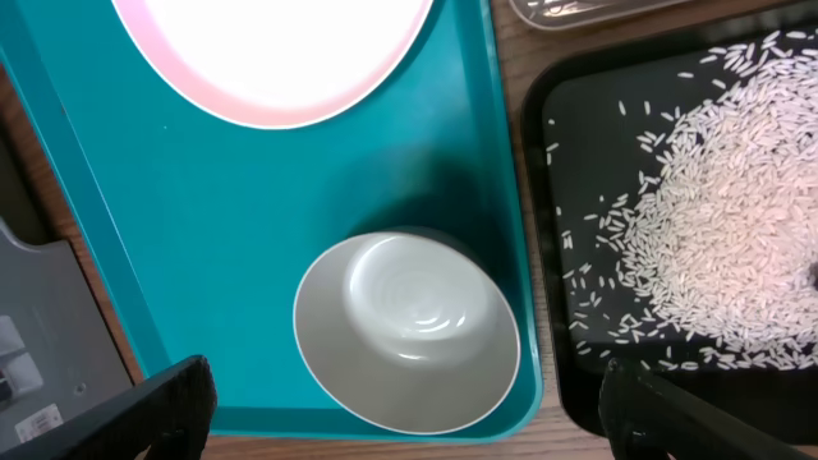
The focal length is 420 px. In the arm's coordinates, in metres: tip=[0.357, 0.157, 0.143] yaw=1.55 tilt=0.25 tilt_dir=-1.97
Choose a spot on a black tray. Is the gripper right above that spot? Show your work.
Black tray: pixel (626, 72)
Spot straight below the gripper: (469, 206)
Error right in the picture ≈ 0.069 m
Error up in the picture ≈ 0.070 m
Picture right, in the arm's axes = (cos(yaw), sin(yaw)) = (cos(1.55), sin(1.55)) = (0.021, 1.000)
Picture up, in the arm's axes = (-sin(yaw), cos(yaw)) = (-1.000, 0.021)
Move = error right · picture right + error up · picture up = 0.069 · (0.021, 1.000) + 0.070 · (-1.000, 0.021) = (-0.069, 0.070) m
New position = tip + move = (0.357, 0.157) + (-0.069, 0.070) = (0.288, 0.227) m
Length of the move = √((-0.069)² + 0.070²) = 0.098 m
Lined up (within 0.02 m)? 0.098 ≥ 0.02, so no
